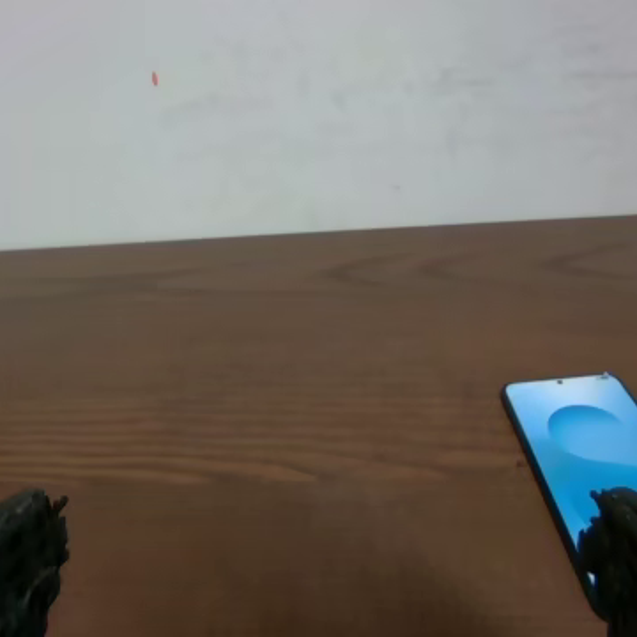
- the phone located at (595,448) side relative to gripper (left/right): right
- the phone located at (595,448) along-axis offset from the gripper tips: 7.0 in
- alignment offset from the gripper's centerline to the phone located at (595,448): 5.9 in to the right, then 5.0 in down
